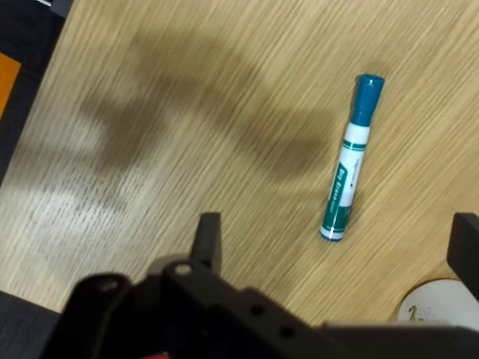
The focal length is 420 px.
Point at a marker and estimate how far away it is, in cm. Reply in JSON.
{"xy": [370, 84], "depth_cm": 28.7}
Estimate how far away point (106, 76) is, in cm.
29.1
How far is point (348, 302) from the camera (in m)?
0.39
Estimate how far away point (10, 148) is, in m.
1.09
